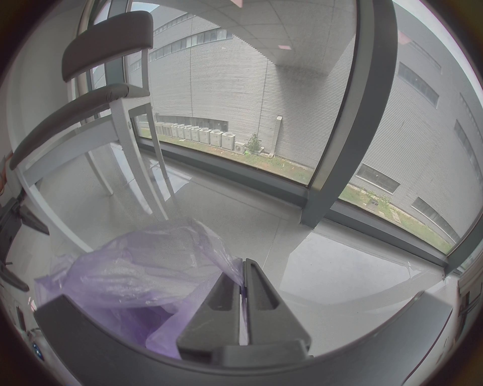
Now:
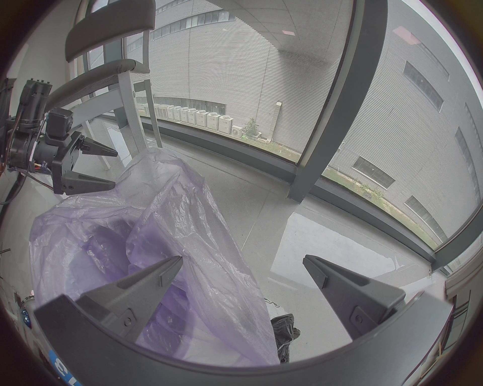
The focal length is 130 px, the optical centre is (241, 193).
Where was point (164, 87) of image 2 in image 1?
[167, 106]
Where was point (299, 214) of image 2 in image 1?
[313, 240]
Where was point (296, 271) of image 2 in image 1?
[313, 303]
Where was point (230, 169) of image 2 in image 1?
[237, 195]
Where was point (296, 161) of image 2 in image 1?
[306, 183]
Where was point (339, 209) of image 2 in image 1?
[354, 230]
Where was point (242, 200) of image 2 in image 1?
[252, 229]
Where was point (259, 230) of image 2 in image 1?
[273, 263]
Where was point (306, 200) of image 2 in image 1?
[319, 225]
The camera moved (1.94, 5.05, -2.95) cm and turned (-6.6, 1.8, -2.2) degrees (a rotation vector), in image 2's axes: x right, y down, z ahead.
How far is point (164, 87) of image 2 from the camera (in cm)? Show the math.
Same point in image 1: (167, 106)
Lens distortion: too large to triangulate
Depth ≈ 57.8 cm
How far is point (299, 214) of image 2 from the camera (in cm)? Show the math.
Same point in image 1: (313, 240)
Lens distortion: too large to triangulate
Depth ≈ 47.0 cm
